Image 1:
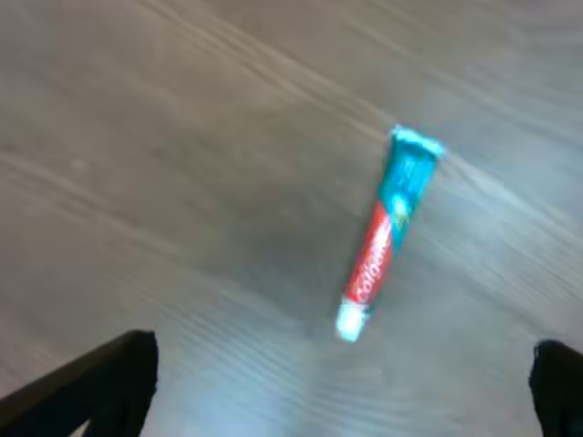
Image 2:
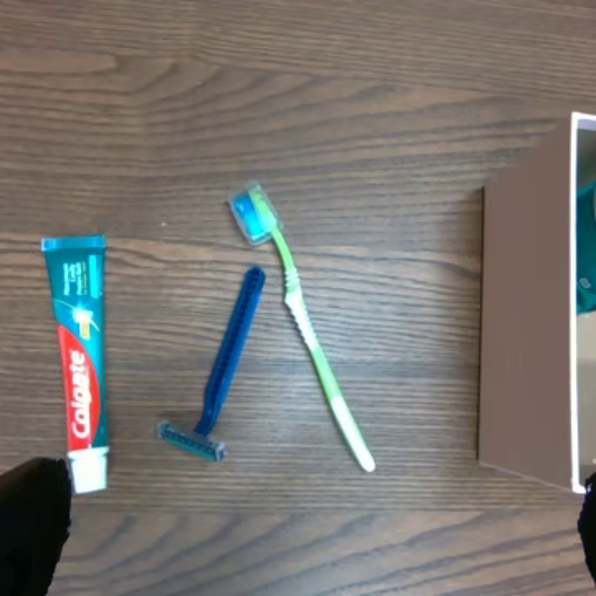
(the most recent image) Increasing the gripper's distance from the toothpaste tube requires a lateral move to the right.
